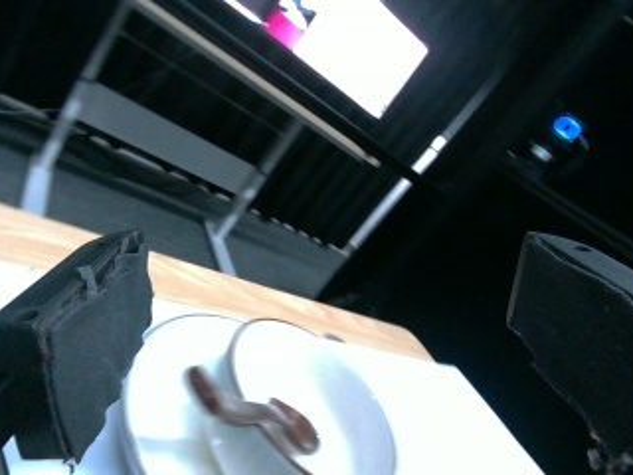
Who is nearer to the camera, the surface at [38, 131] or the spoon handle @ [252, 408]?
The spoon handle @ [252, 408]
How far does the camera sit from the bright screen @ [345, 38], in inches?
62.8 inches
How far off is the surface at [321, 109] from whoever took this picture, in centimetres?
118.8 centimetres
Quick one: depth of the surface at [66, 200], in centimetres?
145.9 centimetres
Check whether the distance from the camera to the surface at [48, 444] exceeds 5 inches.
No
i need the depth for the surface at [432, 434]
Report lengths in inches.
18.0 inches
